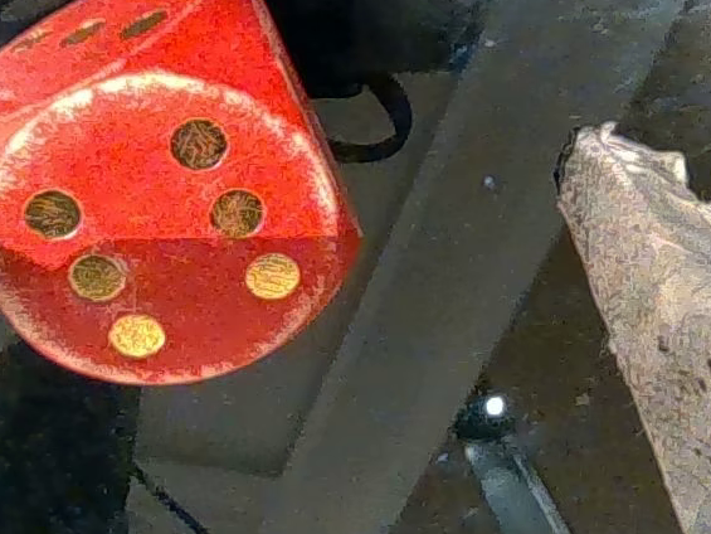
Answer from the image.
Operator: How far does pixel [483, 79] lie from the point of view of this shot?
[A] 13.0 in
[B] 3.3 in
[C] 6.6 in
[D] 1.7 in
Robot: C
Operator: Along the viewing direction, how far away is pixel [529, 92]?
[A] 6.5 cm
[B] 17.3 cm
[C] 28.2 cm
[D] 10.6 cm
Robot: B
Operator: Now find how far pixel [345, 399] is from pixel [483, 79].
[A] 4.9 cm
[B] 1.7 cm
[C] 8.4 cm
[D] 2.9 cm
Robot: C
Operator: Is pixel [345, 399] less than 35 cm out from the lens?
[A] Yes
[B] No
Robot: A
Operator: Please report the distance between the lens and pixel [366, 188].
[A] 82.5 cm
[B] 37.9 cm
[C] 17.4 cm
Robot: C
